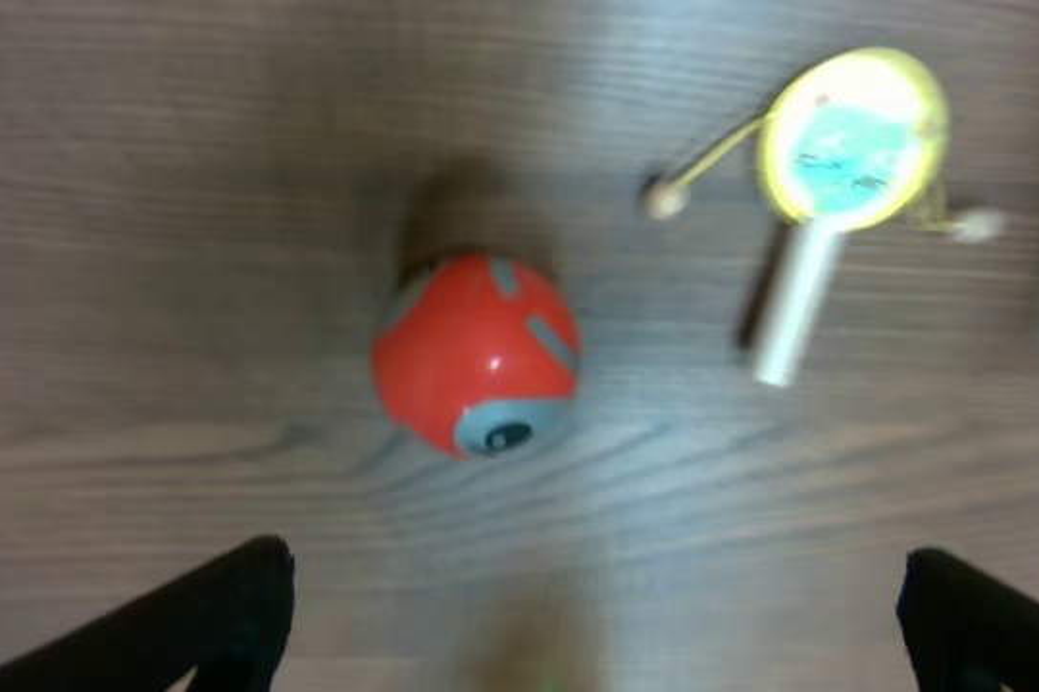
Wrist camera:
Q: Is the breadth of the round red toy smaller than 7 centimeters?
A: yes
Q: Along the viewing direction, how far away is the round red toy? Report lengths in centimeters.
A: 15.3 centimeters
